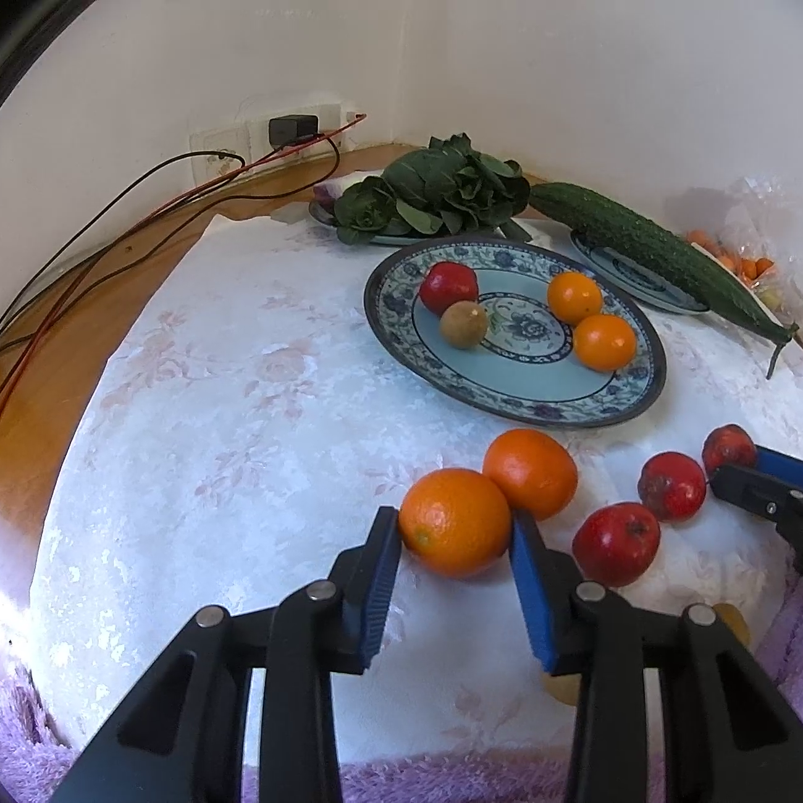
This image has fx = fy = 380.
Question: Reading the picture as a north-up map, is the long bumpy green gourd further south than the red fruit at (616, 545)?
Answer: no

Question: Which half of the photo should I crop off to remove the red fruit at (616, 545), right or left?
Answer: right

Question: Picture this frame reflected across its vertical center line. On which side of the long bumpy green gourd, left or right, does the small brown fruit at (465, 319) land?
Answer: right

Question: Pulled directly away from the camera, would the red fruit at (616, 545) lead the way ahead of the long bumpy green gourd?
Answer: no

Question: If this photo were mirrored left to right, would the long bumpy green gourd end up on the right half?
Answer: no

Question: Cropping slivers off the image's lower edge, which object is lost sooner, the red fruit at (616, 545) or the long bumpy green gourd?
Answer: the red fruit

